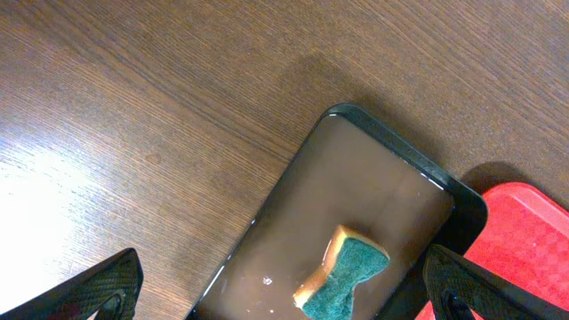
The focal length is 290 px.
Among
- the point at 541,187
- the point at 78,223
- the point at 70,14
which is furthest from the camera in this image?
the point at 541,187

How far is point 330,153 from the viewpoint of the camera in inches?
11.10

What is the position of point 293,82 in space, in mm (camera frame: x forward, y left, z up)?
(272, -8, 74)

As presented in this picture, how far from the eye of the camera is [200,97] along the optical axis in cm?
26.6

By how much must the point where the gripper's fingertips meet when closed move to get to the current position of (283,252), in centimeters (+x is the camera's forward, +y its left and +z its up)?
(19.8, 0.1, -5.9)

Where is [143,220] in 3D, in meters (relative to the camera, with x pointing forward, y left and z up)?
(0.277, 0.136, -0.058)

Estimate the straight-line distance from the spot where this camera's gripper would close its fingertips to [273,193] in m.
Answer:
0.19

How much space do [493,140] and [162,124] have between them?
33.5 cm

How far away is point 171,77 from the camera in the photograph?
0.856 ft

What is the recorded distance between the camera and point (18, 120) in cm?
25.4

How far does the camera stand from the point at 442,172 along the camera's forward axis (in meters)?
0.26

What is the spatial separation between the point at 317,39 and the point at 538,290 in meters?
0.37

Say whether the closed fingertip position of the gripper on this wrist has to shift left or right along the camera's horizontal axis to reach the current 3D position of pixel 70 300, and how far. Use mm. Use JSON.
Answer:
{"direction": "left", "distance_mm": 48}

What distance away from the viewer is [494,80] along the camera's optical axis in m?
0.29

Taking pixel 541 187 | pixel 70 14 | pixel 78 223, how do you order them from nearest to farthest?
pixel 70 14
pixel 78 223
pixel 541 187

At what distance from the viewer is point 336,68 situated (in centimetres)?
27.4

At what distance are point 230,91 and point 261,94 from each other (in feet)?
0.10

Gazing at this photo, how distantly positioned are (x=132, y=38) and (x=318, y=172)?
0.21 meters

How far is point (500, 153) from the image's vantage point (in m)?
0.30

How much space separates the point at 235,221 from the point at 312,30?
7.75 inches

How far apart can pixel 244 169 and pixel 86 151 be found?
145mm

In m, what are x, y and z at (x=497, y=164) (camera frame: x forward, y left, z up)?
(0.305, -0.226, -0.005)

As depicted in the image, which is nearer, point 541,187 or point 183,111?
point 183,111

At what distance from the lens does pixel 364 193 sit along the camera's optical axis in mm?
291

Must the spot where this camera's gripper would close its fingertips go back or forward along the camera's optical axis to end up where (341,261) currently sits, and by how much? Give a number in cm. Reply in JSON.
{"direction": "forward", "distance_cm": 18.0}

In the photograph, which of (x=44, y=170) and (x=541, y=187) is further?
(x=541, y=187)
